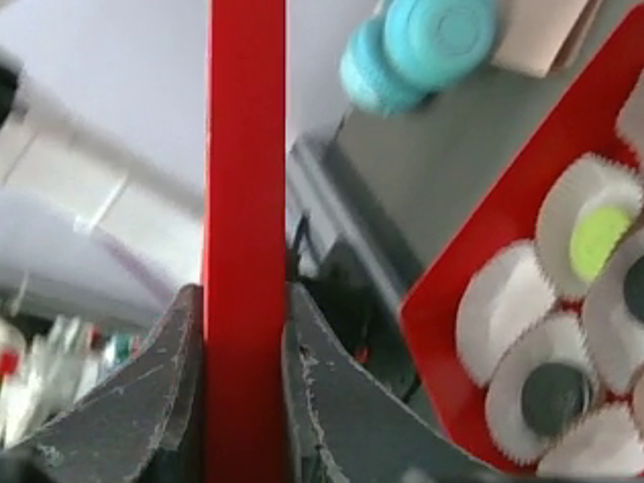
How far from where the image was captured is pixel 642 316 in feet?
1.419

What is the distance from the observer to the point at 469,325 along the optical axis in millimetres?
545

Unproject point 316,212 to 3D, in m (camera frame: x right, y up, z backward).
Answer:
(-0.006, 0.030, -0.827)

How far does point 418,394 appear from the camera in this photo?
59.8 cm

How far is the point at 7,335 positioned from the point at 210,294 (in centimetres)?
90.6

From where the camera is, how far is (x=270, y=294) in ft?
0.382

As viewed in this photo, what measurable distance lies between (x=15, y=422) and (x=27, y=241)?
0.242 meters

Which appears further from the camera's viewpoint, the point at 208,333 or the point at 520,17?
the point at 520,17

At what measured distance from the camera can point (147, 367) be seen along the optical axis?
0.101 m

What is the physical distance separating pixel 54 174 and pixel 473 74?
0.351 m

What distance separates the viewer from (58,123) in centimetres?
50.9

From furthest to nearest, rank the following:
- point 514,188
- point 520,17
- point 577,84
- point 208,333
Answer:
point 520,17, point 514,188, point 577,84, point 208,333

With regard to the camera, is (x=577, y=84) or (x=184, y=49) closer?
(x=577, y=84)

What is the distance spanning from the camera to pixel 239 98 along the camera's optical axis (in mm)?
120

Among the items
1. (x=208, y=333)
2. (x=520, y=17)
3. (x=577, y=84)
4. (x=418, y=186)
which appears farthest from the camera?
(x=418, y=186)

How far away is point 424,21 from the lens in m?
0.579

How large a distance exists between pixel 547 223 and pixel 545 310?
54mm

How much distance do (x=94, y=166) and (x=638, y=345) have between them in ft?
1.123

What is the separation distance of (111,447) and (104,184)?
1.535 feet

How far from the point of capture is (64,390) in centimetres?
99.9

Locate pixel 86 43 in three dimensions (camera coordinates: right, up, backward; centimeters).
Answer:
(-24.5, 20.6, -80.7)

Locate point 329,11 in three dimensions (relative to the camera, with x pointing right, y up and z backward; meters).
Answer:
(0.007, 0.251, -0.859)
